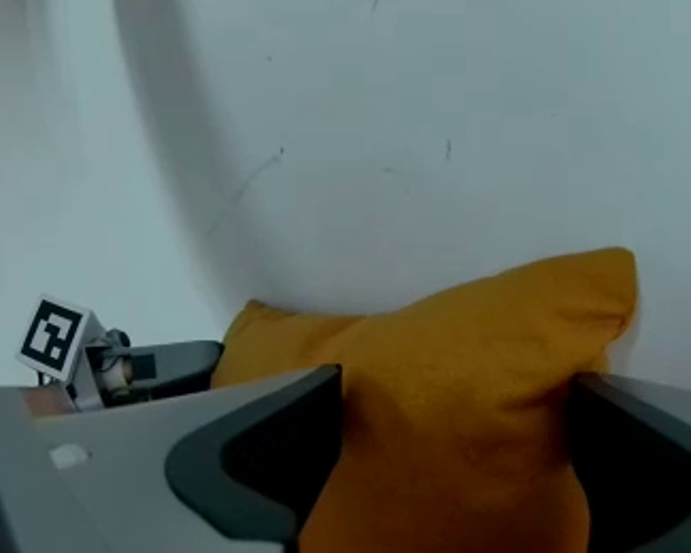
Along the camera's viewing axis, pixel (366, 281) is 171 millimetres out.
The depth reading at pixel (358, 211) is 149 millimetres.
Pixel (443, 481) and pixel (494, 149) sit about 110 millimetres from each other.
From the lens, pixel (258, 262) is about 236 millimetres away.
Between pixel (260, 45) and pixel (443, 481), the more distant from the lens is pixel (260, 45).
